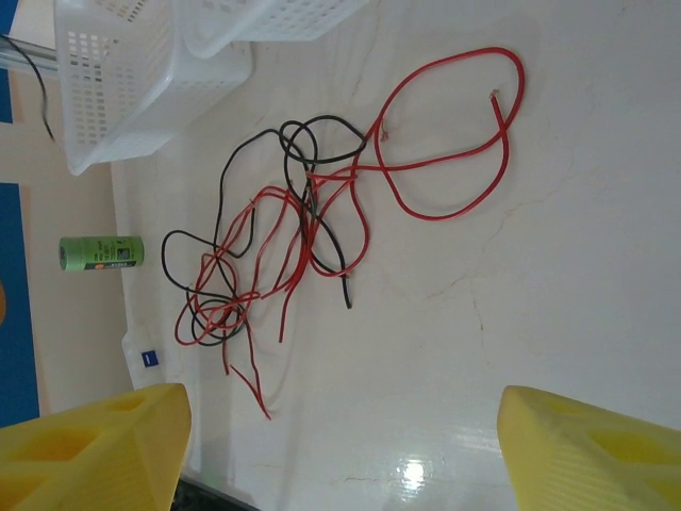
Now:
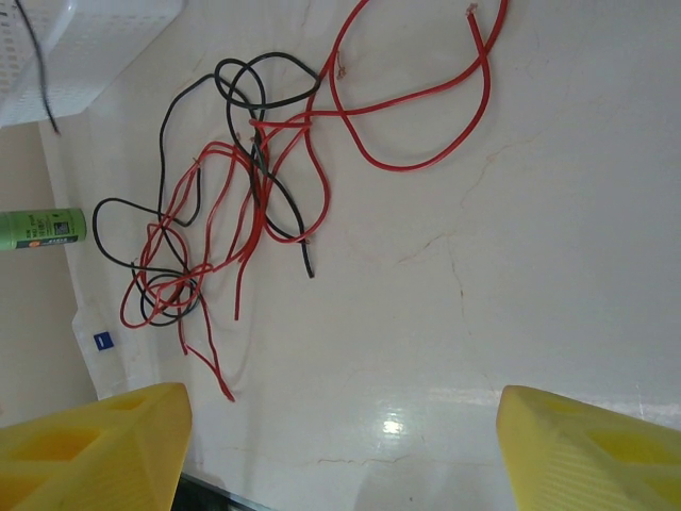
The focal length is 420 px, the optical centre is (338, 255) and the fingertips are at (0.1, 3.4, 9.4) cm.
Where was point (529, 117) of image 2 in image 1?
[540, 181]
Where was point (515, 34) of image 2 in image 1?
[530, 115]
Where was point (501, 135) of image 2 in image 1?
[517, 195]
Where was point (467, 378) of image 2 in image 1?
[485, 405]
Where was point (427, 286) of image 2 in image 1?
[451, 320]
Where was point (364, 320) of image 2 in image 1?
[394, 349]
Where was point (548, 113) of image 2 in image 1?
[556, 179]
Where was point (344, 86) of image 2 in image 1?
[386, 147]
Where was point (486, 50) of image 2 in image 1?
[505, 126]
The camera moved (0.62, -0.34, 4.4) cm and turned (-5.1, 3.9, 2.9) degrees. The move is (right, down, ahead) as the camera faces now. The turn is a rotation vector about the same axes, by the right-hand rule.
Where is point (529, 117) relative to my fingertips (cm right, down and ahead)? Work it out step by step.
Same point in image 1: (540, 181)
Lens distortion: small
Corrected for the turn = (540, 181) rotated by (5.1, -3.9, -2.9) degrees = (505, 135)
Disparity in x = 505 - 529 = -24 px
Pixels from centre = 505 - 338 = 167 px
Depth = (focal length * move right - pixels from centre * move ahead) / disparity = (420 * 0.62 - 167 * 4.4) / (-24) = (260.4 - 734.8) / (-24) = -474.4 / (-24) = 19.8 cm
Right of the camera = (x - centre x) * depth / focal length = (529 - 338) * 19.8 / 420 = 9.0 cm
Down from the camera = (y - centre y) * depth / focal length = (117 - 255) * 19.8 / 420 = -6.5 cm
Offset = (right, down, depth) - fingertips = (9.0, -6.5, 19.8) - (0.1, 3.4, 9.4) = (8.9, -9.9, 10.4) cm
Between the fingers? no
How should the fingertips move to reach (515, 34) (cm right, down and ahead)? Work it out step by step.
Same point in image 1: (530, 115)
Lens distortion: small
Corrected for the turn = (530, 115) rotated by (5.1, -3.9, -2.9) degrees = (494, 68)
Disparity in y = 68 - 34 = 34 px
Pixels from centre = 68 - 255 = -187 px
Depth = (focal length * move down - pixels from centre * move ahead) / disparity = (420 * (-0.34) - (-187) * 4.4) / 34 = (-142.8 - (-822.8)) / 34 = 680 / 34 = 20.0 cm
Right of the camera ~ 8.6 cm
Down from the camera ~ -10.7 cm
Offset = (right, down, depth) - fingertips = (8.6, -10.7, 20.0) - (0.1, 3.4, 9.4) = (8.5, -14.1, 10.6) cm
Between the fingers? no
